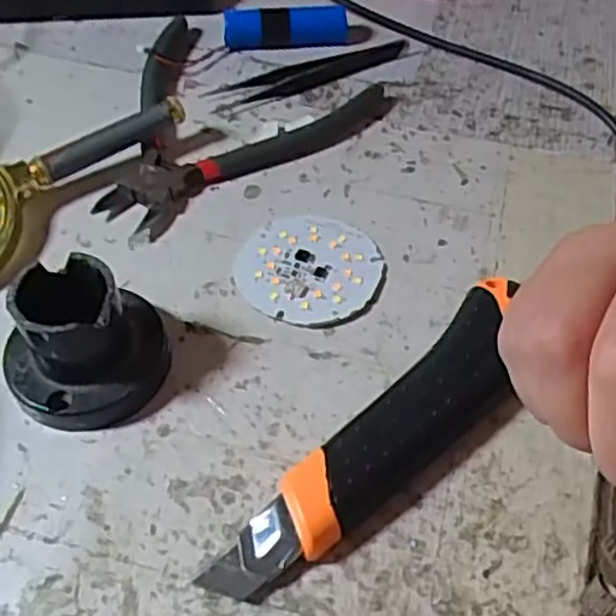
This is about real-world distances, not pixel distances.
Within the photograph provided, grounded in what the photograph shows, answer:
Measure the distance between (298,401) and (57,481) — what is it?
0.088m

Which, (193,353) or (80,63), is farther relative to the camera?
(80,63)

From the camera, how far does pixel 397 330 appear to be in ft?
0.996

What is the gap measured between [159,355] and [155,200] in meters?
0.084

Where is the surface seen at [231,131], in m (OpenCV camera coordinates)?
(-0.038, -0.088, 0.380)

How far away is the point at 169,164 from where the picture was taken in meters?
0.357

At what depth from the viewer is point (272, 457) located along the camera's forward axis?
27.0 cm

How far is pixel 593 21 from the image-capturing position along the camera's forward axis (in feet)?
1.443

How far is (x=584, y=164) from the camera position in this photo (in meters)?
0.363

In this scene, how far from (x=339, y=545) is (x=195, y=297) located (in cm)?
12.0

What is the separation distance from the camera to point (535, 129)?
0.377 meters

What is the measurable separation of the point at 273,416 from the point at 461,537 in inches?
3.14

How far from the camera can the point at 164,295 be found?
0.315 m

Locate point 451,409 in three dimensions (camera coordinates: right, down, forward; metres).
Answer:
(0.051, 0.036, 0.262)

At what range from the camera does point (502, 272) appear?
32.3cm

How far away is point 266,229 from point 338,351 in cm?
7.2

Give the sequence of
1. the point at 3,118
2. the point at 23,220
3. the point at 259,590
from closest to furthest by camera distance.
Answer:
the point at 259,590, the point at 23,220, the point at 3,118

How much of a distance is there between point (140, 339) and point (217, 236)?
66 millimetres

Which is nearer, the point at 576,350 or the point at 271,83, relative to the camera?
the point at 576,350

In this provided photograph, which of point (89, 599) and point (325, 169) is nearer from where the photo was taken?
point (89, 599)

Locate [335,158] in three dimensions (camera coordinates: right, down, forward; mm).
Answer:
(13, -72, 364)

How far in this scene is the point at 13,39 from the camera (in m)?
0.428

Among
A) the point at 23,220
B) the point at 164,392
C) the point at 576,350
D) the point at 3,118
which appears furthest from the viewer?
the point at 3,118
